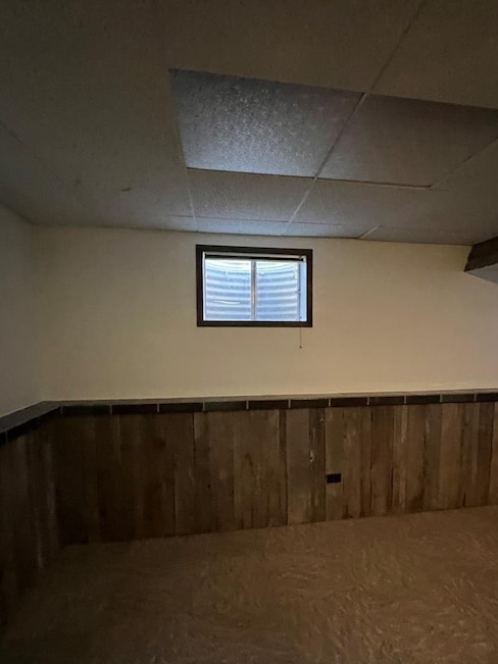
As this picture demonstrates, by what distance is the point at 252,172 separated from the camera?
204 centimetres

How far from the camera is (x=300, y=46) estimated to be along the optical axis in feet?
3.80

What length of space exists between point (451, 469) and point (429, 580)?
4.01 feet

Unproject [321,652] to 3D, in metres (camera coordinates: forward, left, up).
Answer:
(1.65, -0.34, -1.48)

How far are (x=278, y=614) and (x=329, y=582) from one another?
41 centimetres

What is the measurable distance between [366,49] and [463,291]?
2.74 metres

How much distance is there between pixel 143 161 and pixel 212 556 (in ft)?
7.83

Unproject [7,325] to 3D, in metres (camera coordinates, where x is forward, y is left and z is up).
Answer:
(2.50, 1.46, 0.02)

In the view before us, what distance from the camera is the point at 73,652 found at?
173cm

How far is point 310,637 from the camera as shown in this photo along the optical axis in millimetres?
1745

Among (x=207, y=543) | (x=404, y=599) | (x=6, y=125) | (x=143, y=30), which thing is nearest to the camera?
(x=143, y=30)

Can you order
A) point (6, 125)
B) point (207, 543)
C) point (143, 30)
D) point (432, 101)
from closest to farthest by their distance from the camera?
point (143, 30) < point (432, 101) < point (6, 125) < point (207, 543)

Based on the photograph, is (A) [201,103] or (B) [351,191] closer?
(A) [201,103]

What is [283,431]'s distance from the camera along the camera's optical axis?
9.79ft

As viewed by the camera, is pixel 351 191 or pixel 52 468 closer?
pixel 351 191

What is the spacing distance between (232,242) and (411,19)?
7.18ft

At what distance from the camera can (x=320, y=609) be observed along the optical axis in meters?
1.95

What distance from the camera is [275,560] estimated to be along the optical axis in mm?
2447

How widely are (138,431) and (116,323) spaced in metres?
0.83

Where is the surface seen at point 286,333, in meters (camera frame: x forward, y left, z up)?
(3.20, -0.31, -0.02)

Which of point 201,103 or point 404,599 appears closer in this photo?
point 201,103

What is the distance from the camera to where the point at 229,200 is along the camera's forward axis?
2.43 meters

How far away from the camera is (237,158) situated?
6.20 ft
